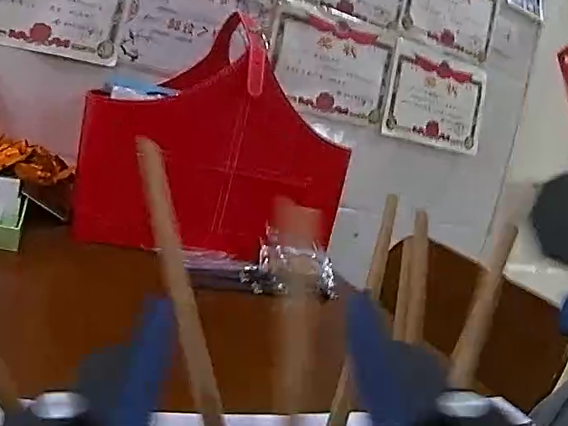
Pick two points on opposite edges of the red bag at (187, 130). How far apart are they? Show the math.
True size ≈ 39.4 cm
Endpoints: (83, 119), (346, 148)
Size in the image = √((346 - 83)² + (148 - 119)²) = 265 px
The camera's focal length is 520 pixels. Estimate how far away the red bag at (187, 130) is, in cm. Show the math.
Distance from the camera = focal length · true size / size in the image = 520 · 39.4 / 265 = 77.3 cm
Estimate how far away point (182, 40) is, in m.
0.878
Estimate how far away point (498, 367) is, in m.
0.648
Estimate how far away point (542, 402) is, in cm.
52.3
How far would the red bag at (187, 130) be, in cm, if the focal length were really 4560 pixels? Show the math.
Distance from the camera = focal length · true size / size in the image = 4560 · 39.4 / 265 = 678.0 cm
